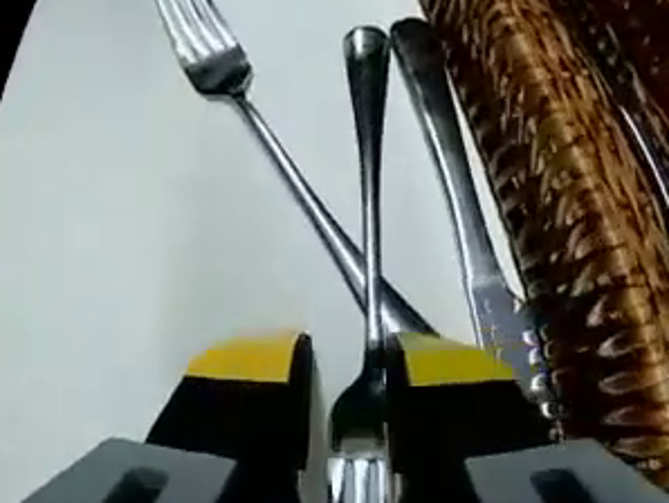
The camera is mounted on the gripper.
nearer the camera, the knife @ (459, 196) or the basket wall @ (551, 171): basket wall
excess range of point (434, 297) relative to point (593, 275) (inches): 1.7
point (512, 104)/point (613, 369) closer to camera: point (613, 369)
